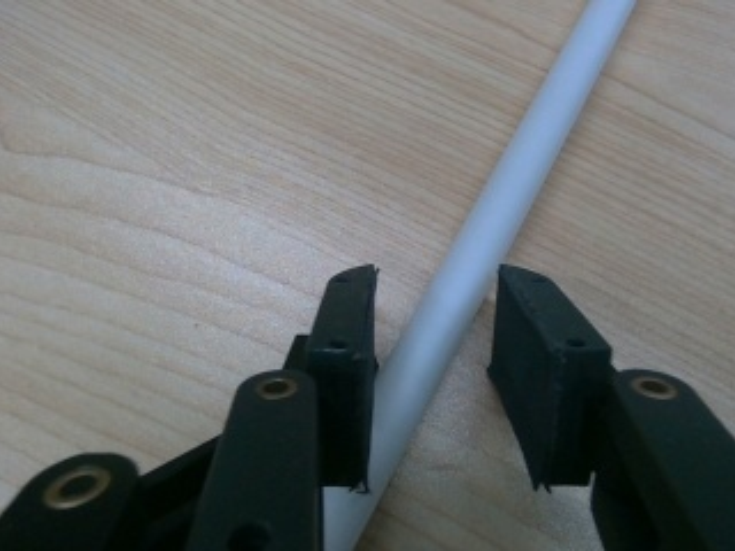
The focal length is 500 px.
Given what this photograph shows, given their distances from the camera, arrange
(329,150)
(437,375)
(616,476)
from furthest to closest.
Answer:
(329,150) → (437,375) → (616,476)

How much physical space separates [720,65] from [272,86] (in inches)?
4.93

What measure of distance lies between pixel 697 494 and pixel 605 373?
22mm

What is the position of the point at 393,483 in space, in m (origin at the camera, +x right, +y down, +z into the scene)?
(0.006, 0.043, 0.103)

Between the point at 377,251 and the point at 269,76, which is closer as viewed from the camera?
the point at 377,251

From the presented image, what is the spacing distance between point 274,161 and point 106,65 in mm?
61

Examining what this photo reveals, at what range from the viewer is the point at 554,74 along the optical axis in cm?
13.1

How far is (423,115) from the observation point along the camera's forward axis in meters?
0.134

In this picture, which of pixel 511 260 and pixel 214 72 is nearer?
pixel 511 260

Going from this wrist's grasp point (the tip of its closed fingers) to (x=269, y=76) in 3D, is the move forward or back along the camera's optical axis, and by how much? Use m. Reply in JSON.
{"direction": "forward", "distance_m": 0.030}

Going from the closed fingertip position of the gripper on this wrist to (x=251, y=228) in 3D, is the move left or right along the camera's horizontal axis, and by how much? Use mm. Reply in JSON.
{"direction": "left", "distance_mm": 43}

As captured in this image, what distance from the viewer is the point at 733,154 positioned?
12.4 cm

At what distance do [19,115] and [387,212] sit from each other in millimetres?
106

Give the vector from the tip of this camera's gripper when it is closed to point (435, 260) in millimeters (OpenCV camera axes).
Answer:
(1, -10, 8)

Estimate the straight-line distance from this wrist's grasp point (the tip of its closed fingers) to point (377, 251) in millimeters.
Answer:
20

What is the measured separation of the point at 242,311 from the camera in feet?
0.388

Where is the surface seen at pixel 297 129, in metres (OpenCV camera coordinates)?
(-0.019, -0.039, 0.135)

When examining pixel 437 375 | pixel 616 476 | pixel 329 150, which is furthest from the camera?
pixel 329 150

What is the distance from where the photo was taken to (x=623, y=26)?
13.9 cm

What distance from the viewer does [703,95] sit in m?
0.130

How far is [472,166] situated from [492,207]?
17 millimetres

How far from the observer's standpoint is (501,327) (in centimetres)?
8.9

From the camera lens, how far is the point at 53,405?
113 millimetres

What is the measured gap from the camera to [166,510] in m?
0.063

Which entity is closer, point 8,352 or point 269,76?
point 8,352

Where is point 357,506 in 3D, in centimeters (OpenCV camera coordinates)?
(-0.2, 3.8, 8.3)
